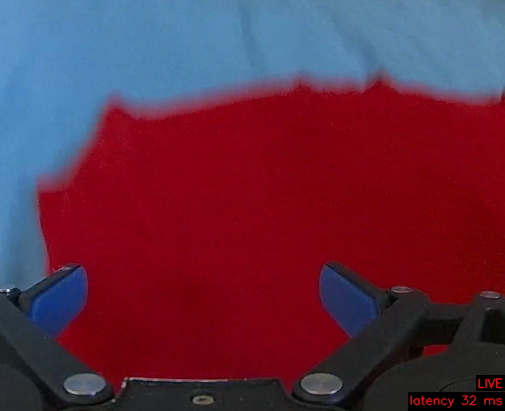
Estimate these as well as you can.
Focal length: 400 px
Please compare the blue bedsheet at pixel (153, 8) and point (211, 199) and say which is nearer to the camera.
Point (211, 199).
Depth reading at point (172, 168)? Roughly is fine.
24 cm.
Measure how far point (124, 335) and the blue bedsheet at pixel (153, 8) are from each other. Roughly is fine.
36 cm.
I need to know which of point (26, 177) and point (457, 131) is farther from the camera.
Point (457, 131).
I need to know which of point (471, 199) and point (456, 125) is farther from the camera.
Point (456, 125).
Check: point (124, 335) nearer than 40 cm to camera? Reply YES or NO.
YES.
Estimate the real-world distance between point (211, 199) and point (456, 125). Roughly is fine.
22 cm.
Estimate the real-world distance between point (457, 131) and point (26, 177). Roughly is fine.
33 cm.
